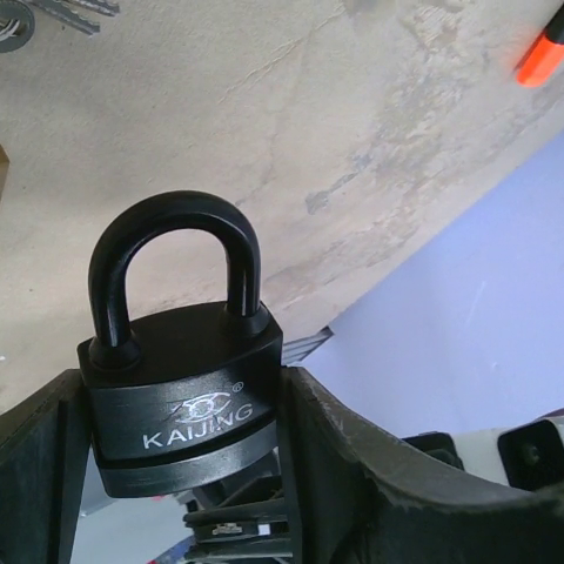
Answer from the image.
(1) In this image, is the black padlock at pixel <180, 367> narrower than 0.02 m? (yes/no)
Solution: No
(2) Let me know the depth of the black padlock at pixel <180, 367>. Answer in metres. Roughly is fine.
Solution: Around 0.12 m
